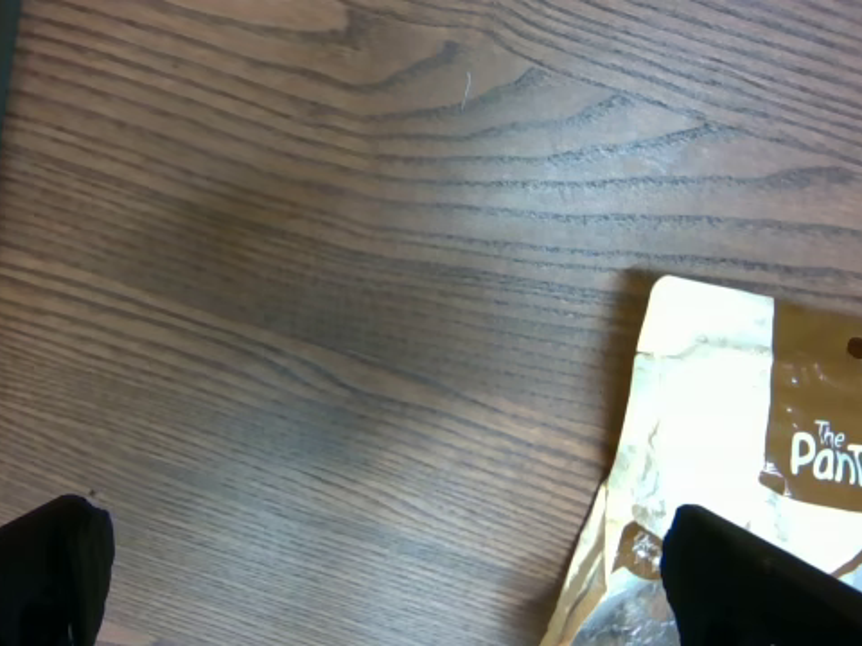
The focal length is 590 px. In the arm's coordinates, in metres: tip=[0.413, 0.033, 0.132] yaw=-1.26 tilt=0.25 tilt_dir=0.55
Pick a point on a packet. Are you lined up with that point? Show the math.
Packet: at (783, 424)
Where the gripper would land: (401, 335)
Error right in the image ≈ 0.129 m
Error up in the image ≈ -0.018 m
Image right, in the arm's axes = (cos(yaw), sin(yaw)) = (cos(-1.26), sin(-1.26)) = (0.306, -0.952)
Image up, in the arm's axes = (-sin(yaw), cos(yaw)) = (0.952, 0.306)
Move = error right × image right + error up × image up = 0.129 × (0.306, -0.952) + (-0.018) × (0.952, 0.306) = (0.022, -0.128) m
Target = tip + move = (0.413, 0.033) + (0.022, -0.128) = (0.435, -0.095) m
Distance to move = √(0.022² + (-0.128)²) = 0.130 m
Lined up (within 0.02 m)? 0.130 ≥ 0.02, so no
